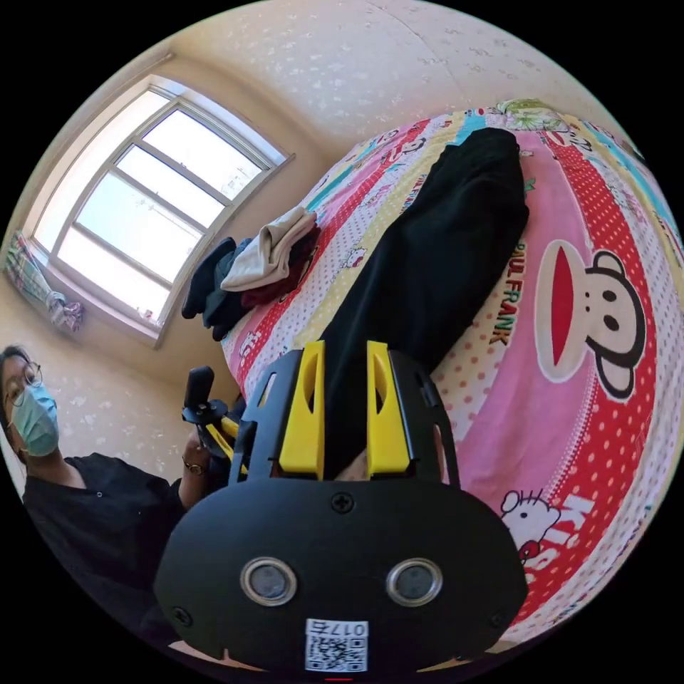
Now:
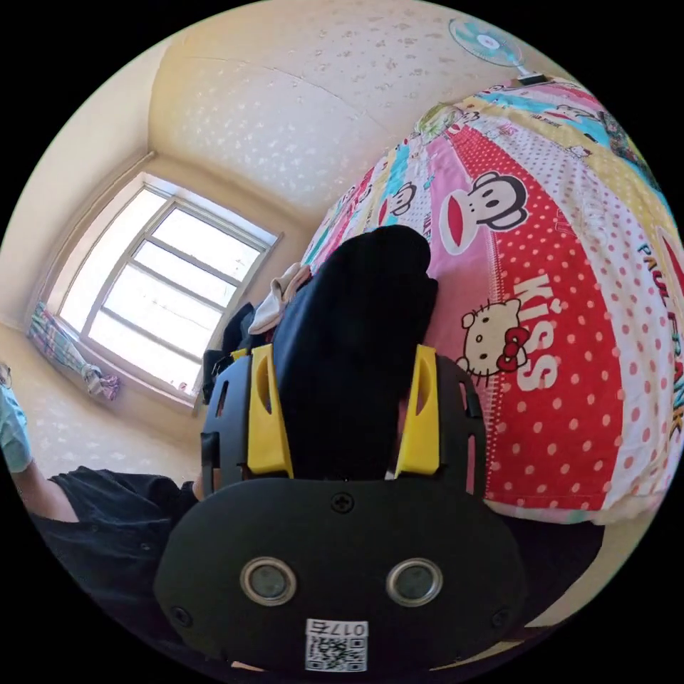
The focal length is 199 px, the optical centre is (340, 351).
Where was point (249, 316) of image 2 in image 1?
[227, 260]
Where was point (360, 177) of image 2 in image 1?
[408, 122]
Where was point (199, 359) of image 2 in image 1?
[169, 284]
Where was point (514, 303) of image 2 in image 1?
[554, 512]
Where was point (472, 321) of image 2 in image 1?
[510, 506]
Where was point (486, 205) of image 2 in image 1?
[604, 318]
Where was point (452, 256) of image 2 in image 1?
[541, 375]
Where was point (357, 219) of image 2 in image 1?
[397, 175]
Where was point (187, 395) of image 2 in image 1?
[152, 324]
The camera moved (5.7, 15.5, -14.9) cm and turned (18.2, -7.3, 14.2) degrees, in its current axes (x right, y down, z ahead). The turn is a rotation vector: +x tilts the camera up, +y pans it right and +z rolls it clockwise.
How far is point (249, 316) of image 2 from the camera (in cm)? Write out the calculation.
Same point in image 1: (227, 260)
Lens distortion: too large to triangulate
Estimated depth: about 94.9 cm
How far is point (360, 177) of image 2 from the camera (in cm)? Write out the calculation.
Same point in image 1: (408, 122)
Lens distortion: too large to triangulate
Estimated depth: about 127.6 cm
